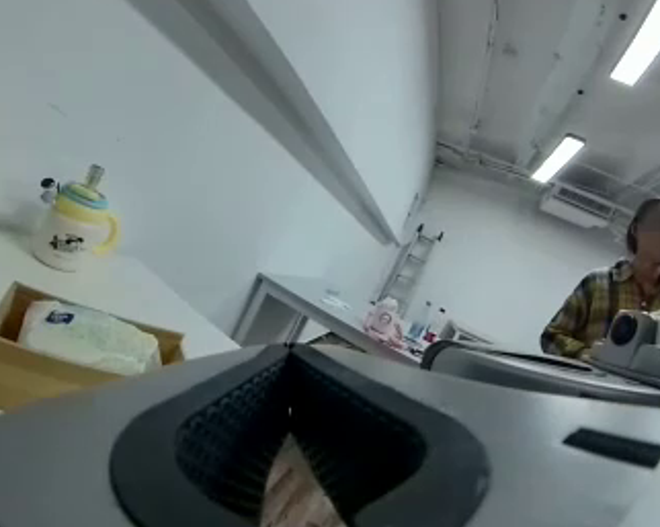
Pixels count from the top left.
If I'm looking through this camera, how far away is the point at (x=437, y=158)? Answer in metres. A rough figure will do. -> 4.41 m
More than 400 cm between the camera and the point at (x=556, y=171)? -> no
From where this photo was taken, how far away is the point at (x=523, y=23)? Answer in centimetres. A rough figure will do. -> 178 cm
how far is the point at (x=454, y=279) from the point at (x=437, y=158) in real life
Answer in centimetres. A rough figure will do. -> 178 cm
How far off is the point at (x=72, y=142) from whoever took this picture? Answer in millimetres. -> 488 mm
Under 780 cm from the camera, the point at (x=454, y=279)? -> yes
